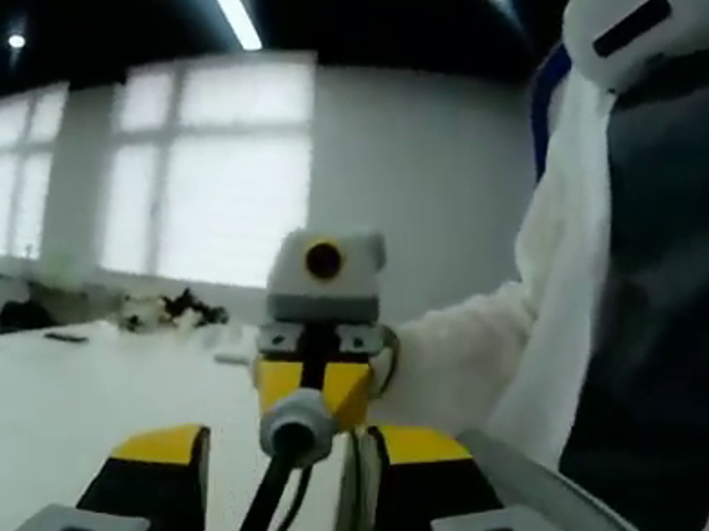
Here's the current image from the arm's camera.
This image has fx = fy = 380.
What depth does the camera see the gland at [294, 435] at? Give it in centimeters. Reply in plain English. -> The range from the camera to the gland at [294, 435] is 10.5 cm.
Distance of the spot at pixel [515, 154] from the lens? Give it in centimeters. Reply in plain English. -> The spot at pixel [515, 154] appears at a camera distance of 254.4 cm.
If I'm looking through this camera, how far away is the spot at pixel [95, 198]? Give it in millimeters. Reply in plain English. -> The spot at pixel [95, 198] appears at a camera distance of 2444 mm.
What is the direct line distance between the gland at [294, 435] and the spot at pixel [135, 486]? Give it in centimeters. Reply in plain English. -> Straight-line distance, the gland at [294, 435] to the spot at pixel [135, 486]: 5.0 cm.
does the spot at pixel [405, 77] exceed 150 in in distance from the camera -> No.
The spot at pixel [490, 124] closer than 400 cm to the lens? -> Yes.
